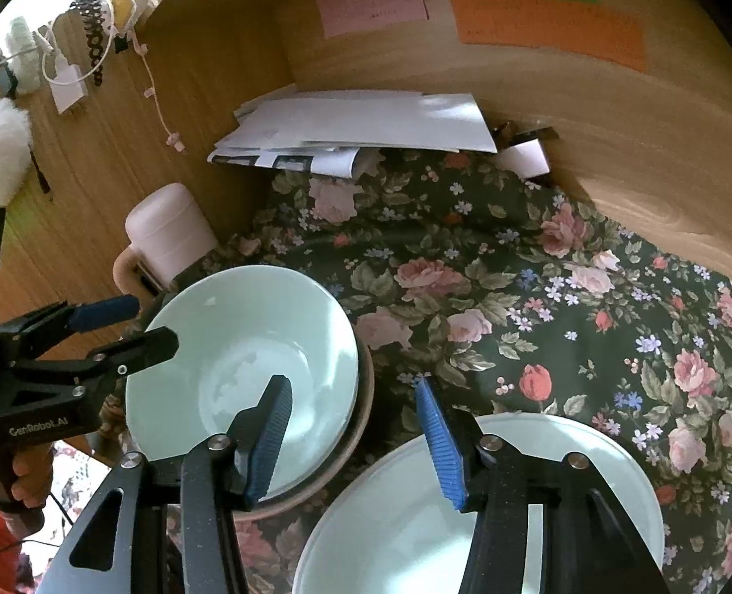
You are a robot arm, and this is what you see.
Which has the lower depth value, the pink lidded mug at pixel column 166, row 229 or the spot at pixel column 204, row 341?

the spot at pixel column 204, row 341

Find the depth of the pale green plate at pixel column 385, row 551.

12.1cm

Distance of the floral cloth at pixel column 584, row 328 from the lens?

20.0cm

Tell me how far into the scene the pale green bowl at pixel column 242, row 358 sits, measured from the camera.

20.1cm

